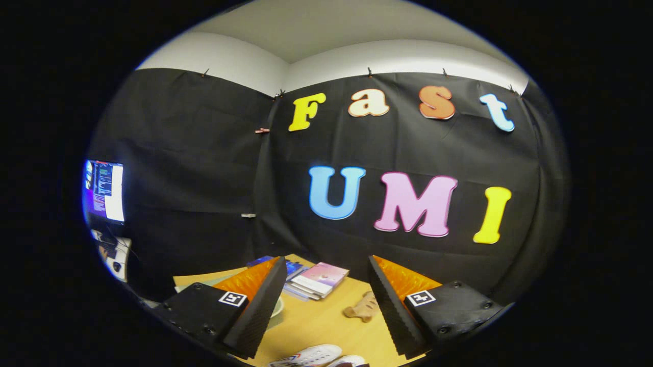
The distance of the surface at column 217, row 114 from the surface at column 214, row 189 is about 64.3 cm.
The 3D distance between the surface at column 271, row 140 and the surface at column 240, row 135 comes to 26.6 cm.
For the surface at column 271, row 140 versus the surface at column 442, row 163, closer to the camera is the surface at column 442, row 163.
The camera sees the surface at column 214, row 189 at a depth of 93.1 cm.
The image puts the surface at column 420, row 270 at a depth of 63.0 cm.
Relative to the camera, the surface at column 239, row 193 sits at a depth of 108.8 cm.
